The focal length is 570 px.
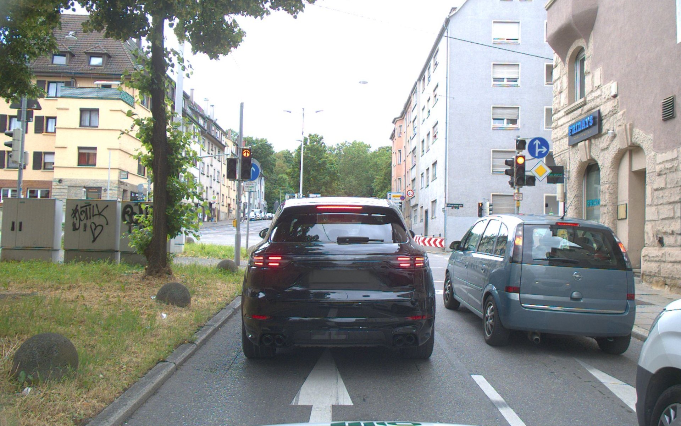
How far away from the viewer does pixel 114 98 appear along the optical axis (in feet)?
154

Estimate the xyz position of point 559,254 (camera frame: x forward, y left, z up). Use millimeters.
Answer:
(6518, -2428, -482)

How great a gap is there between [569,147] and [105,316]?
14.7 metres

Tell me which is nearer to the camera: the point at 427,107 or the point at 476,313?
the point at 476,313

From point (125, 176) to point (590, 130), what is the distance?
137 feet

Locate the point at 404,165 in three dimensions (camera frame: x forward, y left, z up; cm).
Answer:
(5934, -609, 434)

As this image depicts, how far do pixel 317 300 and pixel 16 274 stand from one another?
700 cm

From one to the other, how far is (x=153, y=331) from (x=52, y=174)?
4558cm

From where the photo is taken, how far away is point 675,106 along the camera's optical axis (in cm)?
1182

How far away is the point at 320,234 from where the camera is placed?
516cm

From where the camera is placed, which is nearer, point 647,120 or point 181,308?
point 181,308

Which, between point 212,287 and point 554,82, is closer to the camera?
point 212,287

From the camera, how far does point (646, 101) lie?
12997 mm

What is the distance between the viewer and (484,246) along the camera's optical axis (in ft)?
26.8

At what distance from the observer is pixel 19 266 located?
10459 mm

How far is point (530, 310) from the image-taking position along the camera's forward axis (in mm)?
6484

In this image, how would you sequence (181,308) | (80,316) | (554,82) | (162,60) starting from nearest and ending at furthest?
(80,316) → (181,308) → (162,60) → (554,82)

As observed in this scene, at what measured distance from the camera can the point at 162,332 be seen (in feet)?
20.0

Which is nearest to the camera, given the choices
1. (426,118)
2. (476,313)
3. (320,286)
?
(320,286)

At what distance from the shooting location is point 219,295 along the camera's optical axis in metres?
9.09

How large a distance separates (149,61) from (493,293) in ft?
21.8

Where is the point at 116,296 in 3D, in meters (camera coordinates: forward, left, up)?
(7.86, 3.16, -1.14)

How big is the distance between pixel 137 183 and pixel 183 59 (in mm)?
44422
